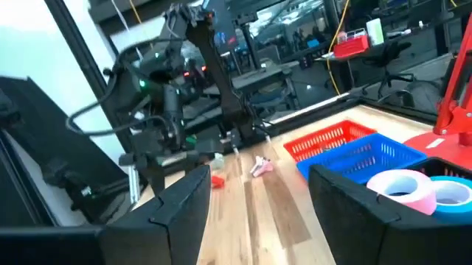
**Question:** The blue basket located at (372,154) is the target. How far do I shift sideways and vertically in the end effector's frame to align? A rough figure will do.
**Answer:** 9 in to the right / 5 in down.

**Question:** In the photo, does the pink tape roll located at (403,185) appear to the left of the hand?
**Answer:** No.

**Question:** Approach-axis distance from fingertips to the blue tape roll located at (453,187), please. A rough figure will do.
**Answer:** Approx. 5 in.

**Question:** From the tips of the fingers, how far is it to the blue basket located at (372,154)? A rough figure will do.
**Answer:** Approx. 15 in.

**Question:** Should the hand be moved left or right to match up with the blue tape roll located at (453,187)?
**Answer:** Right.

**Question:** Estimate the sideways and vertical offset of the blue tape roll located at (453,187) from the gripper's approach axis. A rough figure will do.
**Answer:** 9 in to the right / 4 in down.

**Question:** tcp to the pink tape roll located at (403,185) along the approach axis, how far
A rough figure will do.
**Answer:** Approx. 5 in.

